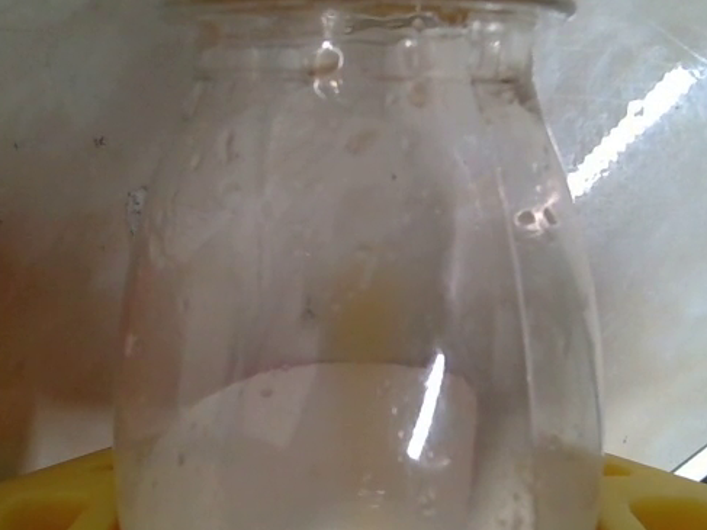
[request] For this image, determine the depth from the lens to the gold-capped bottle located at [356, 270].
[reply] ~6.1 centimetres
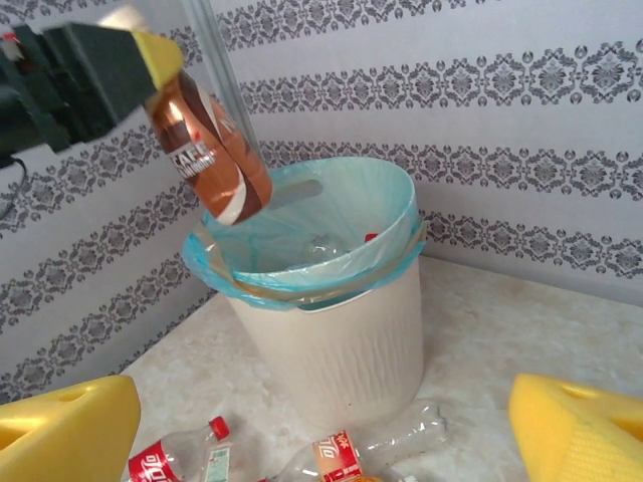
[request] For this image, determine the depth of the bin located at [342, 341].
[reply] ~42.4 centimetres
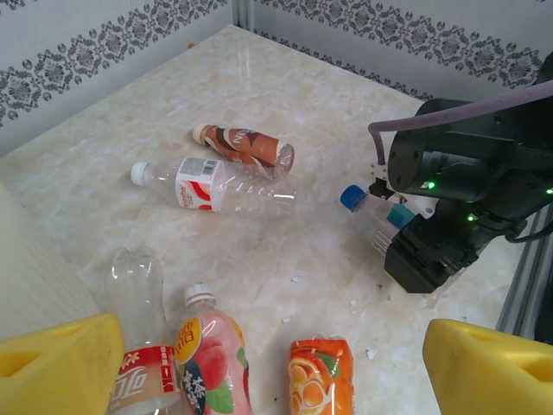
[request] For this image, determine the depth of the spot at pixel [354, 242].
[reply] ~44.7 centimetres
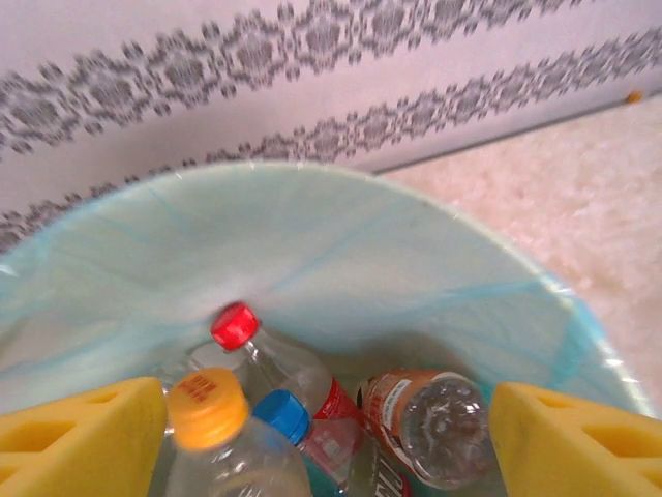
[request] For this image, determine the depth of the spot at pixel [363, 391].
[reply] ~29.3 centimetres
